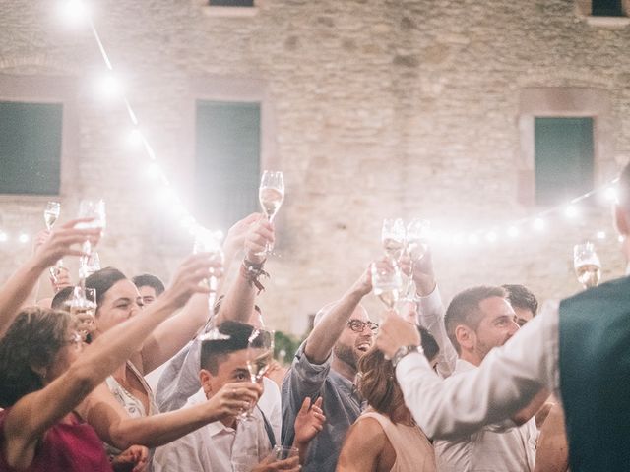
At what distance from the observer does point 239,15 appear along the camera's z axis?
9414 millimetres

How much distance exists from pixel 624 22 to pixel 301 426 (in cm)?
852

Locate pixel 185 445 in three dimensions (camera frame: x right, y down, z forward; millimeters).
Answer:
(-475, 771, 2809)

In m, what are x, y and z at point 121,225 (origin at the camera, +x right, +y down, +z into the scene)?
(-2.31, -0.12, 9.15)

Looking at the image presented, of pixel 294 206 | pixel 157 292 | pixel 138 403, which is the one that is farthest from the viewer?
pixel 294 206

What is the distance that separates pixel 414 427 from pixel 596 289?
1.21 metres

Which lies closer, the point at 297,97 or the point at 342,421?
the point at 342,421

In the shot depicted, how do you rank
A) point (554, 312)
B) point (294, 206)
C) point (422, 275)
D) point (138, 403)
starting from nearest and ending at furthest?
point (554, 312)
point (138, 403)
point (422, 275)
point (294, 206)

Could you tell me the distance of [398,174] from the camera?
9289mm

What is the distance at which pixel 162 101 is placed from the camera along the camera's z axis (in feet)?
30.8

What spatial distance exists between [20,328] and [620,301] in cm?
170

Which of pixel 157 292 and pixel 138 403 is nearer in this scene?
pixel 138 403

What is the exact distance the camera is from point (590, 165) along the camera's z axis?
966 cm

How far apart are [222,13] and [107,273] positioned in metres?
6.63

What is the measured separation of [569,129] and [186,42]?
16.2 feet

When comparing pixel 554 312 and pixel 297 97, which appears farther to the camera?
pixel 297 97

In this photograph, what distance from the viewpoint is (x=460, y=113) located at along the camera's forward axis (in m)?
9.34

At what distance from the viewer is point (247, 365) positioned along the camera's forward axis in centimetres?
252

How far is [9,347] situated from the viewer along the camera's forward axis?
2289 mm

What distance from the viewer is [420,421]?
1992 mm

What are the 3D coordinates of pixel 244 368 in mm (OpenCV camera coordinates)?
(-259, 488, 2824)

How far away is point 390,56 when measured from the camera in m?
9.39

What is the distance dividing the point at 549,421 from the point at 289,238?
6.45 metres
